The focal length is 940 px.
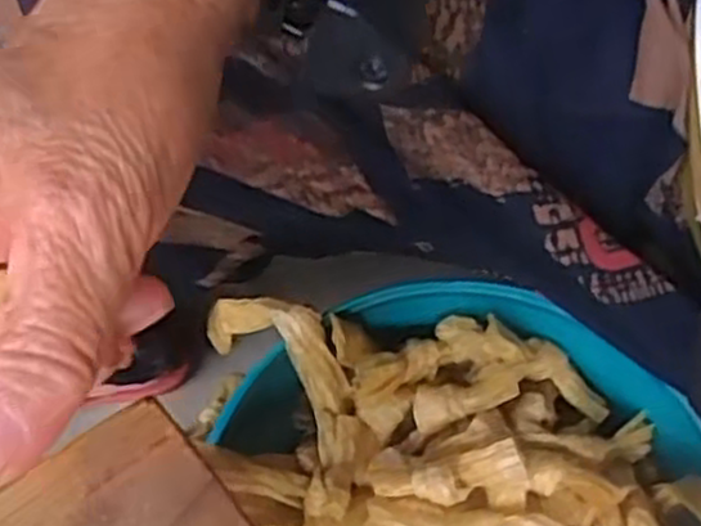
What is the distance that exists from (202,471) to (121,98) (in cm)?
11.2

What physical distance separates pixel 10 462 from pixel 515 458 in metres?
0.318

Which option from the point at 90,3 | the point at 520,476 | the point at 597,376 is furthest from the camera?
the point at 597,376

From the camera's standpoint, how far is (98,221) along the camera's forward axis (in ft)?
0.622

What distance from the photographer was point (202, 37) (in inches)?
8.63

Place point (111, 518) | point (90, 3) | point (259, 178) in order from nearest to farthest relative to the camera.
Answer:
point (90, 3) → point (111, 518) → point (259, 178)

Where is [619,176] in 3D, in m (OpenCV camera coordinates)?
(0.112, -0.035, 0.397)

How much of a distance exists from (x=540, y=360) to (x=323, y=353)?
0.119 m

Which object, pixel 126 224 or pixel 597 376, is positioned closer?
pixel 126 224

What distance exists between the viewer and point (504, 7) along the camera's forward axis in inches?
14.85

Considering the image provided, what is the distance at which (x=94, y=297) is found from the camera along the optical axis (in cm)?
19.0

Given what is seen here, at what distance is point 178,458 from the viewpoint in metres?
0.264

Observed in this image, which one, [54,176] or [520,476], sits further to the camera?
[520,476]

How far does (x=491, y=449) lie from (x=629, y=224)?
0.130m

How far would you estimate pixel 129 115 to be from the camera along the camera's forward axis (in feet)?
0.652

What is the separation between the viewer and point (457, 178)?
14.25 inches

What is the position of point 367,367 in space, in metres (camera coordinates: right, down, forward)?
(0.009, 0.054, 0.481)

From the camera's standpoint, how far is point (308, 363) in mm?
464

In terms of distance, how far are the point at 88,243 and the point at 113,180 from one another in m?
0.014

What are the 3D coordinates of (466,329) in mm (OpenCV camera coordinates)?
(61, 35, 491)

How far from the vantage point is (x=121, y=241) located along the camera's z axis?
19.2cm

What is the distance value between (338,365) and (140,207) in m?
0.286

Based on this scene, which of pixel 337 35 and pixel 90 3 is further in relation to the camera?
pixel 337 35
